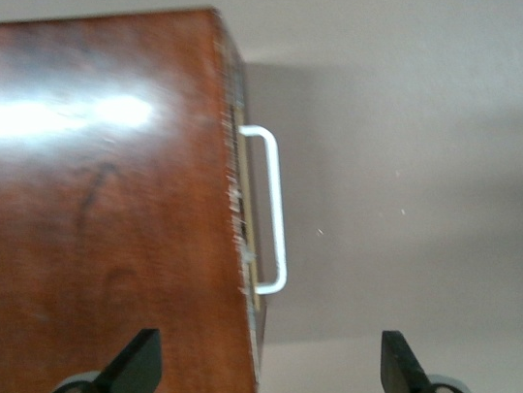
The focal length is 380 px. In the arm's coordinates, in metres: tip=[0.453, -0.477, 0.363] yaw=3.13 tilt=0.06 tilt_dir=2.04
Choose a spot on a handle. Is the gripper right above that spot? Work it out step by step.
Handle: at (249, 131)
Going straight down, the gripper lands at: (278, 240)
Gap right in the image: about -0.025 m
Gap up in the image: about 0.108 m
Image right, in the arm's axes = (cos(yaw), sin(yaw)) = (cos(3.13), sin(3.13)) = (-1.000, 0.012)
Image up, in the arm's axes = (-sin(yaw), cos(yaw)) = (-0.012, -1.000)
Move = gap right * image right + gap up * image up = -0.025 * (-1.000, 0.012) + 0.108 * (-0.012, -1.000) = (0.024, -0.108) m
Goal = tip + move = (0.453, -0.477) + (0.024, -0.108) = (0.477, -0.585) m
Length of the move = sqrt(0.024^2 + (-0.108)^2) = 0.111 m
Lined up (within 0.02 m)? 0.111 >= 0.02, so no
